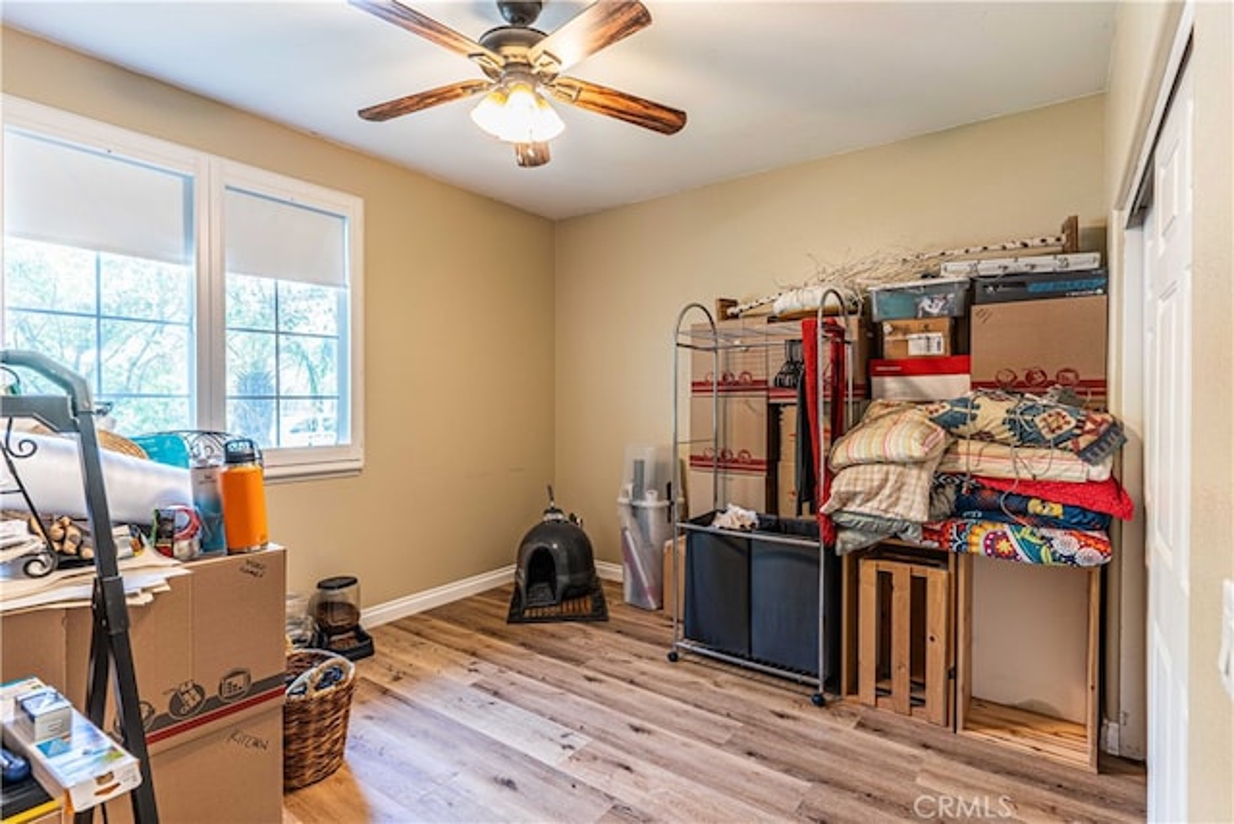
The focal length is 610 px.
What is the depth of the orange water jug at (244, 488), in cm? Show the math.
Edge pixels: (239, 437), (248, 552)
True span ~ 30.7 cm
Span in pixels = sqrt((248 - 239)**2 + (552 - 437)**2) = 115 px
Distance from the camera = focal length * true span / span in pixels = 610 * 30.7 / 115 = 162.8 cm
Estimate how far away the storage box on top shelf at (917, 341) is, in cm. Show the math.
Edge pixels: (880, 339), (952, 335)
True span ~ 31.9 cm
Span in pixels = sqrt((952 - 880)**2 + (339 - 335)**2) = 72 px
Distance from the camera = focal length * true span / span in pixels = 610 * 31.9 / 72 = 270.3 cm
